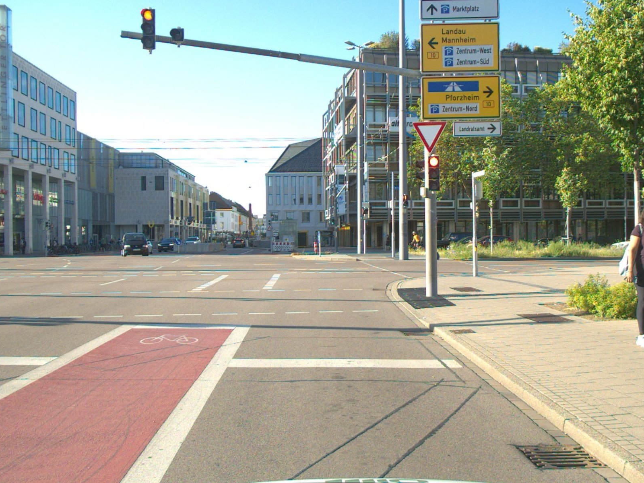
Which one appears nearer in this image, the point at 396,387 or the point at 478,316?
the point at 396,387

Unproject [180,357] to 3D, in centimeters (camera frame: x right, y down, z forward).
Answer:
(-172, 135, 799)

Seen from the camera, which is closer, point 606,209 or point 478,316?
point 478,316

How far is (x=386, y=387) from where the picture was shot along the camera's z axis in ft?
21.5

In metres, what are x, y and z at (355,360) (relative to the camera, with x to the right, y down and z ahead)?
(0.41, 1.38, 7.87)

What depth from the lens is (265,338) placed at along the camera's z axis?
31.4ft

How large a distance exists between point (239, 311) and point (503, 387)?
7.06m

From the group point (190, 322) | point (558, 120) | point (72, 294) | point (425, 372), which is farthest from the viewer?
point (558, 120)

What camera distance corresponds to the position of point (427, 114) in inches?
612

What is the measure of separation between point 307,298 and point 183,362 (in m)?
7.70

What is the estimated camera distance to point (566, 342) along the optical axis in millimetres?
8388

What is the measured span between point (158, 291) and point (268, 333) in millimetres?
7933

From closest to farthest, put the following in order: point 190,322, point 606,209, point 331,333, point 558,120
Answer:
point 331,333
point 190,322
point 558,120
point 606,209

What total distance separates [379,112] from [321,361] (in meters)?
65.7

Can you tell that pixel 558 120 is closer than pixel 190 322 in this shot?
No

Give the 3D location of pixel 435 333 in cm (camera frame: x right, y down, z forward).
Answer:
(178, 137, 1017)

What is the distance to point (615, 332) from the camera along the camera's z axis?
8921 millimetres

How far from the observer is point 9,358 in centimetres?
793

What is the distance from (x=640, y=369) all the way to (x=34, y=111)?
8126 cm

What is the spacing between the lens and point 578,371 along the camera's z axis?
22.1 feet

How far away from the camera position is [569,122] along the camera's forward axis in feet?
205

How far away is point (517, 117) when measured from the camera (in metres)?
63.7

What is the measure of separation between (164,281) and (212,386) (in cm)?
1516
